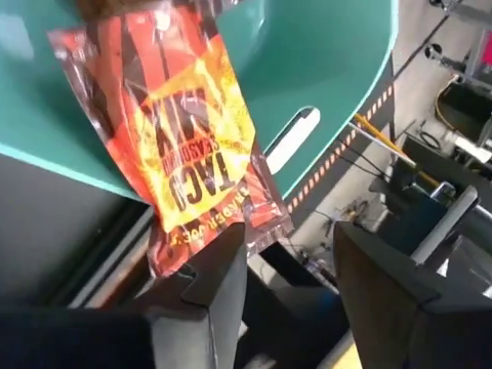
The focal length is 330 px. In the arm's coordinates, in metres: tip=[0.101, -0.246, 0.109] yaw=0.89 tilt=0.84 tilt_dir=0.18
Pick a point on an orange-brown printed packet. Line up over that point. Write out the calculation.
Orange-brown printed packet: pixel (180, 138)
Going straight down, the gripper lands at: (184, 131)
Gap right in the picture ≈ -0.002 m
Gap up in the picture ≈ -0.003 m
Picture right, in the arm's axes = (cos(yaw), sin(yaw)) = (cos(0.89), sin(0.89)) = (0.629, 0.777)
Picture up, in the arm's axes = (-sin(yaw), cos(yaw)) = (-0.777, 0.629)
Move = gap right * picture right + gap up * picture up = -0.002 * (0.629, 0.777) + (-0.003) * (-0.777, 0.629) = (0.001, -0.003) m
Target = tip + move = (0.101, -0.246) + (0.001, -0.003) = (0.102, -0.249) m
Length of the move = sqrt(0.001^2 + (-0.003)^2) = 0.003 m
Lined up to begin with (within 0.02 m)? 0.003 < 0.02, so yes
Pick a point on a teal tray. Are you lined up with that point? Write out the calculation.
Teal tray: pixel (329, 62)
Going straight down, the gripper lands at: (184, 131)
Gap right in the picture ≈ 0.094 m
Gap up in the picture ≈ -0.001 m
Picture right, in the arm's axes = (cos(yaw), sin(yaw)) = (cos(0.89), sin(0.89)) = (0.629, 0.777)
Picture up, in the arm's axes = (-sin(yaw), cos(yaw)) = (-0.777, 0.629)
Move = gap right * picture right + gap up * picture up = 0.094 * (0.629, 0.777) + (-0.001) * (-0.777, 0.629) = (0.060, 0.072) m
Target = tip + move = (0.101, -0.246) + (0.060, 0.072) = (0.161, -0.174) m
Length of the move = sqrt(0.060^2 + 0.072^2) = 0.094 m
Lined up (within 0.02 m)? 0.094 >= 0.02, so no
